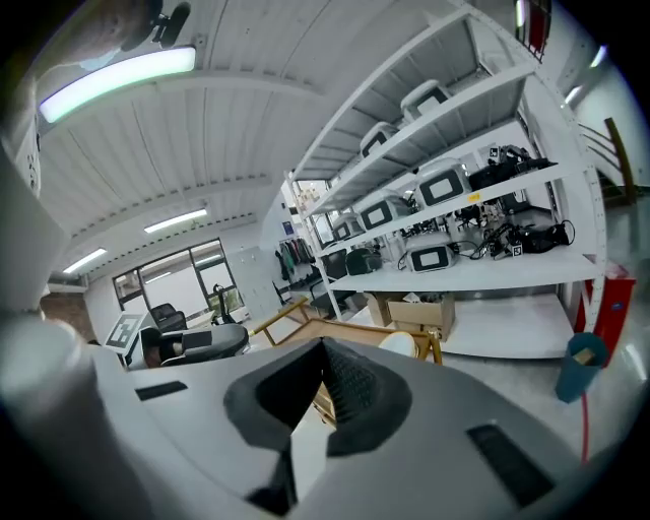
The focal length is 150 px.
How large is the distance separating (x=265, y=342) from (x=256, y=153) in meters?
3.044

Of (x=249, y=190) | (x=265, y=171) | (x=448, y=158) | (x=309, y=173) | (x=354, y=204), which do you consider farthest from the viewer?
(x=249, y=190)

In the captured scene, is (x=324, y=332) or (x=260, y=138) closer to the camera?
(x=324, y=332)

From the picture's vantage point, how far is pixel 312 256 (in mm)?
4722

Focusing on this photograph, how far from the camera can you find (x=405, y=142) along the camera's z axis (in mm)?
682

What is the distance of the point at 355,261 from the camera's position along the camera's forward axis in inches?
61.08

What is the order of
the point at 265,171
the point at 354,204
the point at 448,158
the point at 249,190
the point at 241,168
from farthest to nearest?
the point at 249,190 → the point at 265,171 → the point at 241,168 → the point at 354,204 → the point at 448,158

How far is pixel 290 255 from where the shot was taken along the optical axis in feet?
14.594

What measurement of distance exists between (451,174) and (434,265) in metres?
0.566

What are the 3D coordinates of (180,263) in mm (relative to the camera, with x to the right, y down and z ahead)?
(-3912, -32, 3316)

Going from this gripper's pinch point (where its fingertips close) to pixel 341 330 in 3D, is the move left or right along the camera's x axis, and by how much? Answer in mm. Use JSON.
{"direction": "right", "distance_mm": 84}

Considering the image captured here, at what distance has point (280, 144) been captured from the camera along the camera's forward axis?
2046 millimetres

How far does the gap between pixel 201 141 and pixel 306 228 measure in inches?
70.33

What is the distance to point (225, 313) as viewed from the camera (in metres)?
2.172

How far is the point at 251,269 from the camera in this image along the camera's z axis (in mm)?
3798

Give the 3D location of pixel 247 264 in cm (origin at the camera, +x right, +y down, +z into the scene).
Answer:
(-197.9, -0.3, 376.4)

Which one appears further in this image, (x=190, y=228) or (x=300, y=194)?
(x=190, y=228)

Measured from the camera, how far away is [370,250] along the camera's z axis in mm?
1512

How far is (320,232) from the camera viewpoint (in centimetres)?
596.1

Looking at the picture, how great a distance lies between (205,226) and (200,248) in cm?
61.8

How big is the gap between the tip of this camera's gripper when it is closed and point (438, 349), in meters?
0.419

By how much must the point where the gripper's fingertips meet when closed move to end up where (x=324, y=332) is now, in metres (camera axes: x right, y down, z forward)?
(0.011, 0.257, 0.563)

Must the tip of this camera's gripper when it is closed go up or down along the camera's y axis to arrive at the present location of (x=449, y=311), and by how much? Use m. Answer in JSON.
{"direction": "down", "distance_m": 0.256}

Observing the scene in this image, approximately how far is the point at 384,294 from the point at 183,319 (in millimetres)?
2306

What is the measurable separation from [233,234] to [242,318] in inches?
92.71

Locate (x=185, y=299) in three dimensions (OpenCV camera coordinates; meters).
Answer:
(-3.721, 0.927, 3.281)

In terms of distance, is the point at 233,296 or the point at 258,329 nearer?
the point at 258,329
